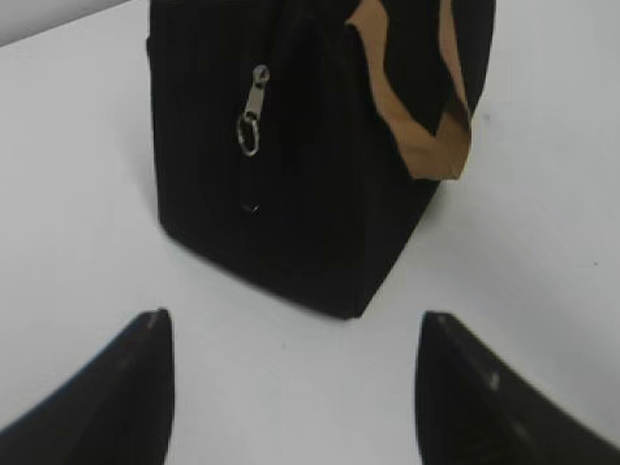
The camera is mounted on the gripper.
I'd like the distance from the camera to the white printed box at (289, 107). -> The camera can't see the white printed box from here.
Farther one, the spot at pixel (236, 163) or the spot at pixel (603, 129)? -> the spot at pixel (603, 129)
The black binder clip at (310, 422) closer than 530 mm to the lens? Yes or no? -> I'd need a view that shows the black binder clip, and this one doesn't.
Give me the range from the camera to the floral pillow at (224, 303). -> I don't see the floral pillow anywhere in the frame.
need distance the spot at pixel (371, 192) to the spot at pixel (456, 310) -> around 114 mm
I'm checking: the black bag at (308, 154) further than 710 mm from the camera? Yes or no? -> no
